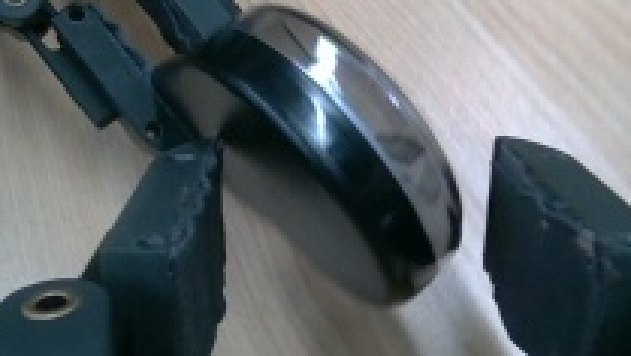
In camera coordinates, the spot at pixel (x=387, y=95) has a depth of 8.9 cm.
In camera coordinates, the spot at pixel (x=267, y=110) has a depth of 9.9 cm.
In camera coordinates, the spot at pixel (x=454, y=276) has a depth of 12.8 cm.
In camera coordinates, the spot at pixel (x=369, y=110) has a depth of 9.0 cm.
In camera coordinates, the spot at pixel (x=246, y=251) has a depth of 13.6 cm.
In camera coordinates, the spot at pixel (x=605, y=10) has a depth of 15.9 cm.
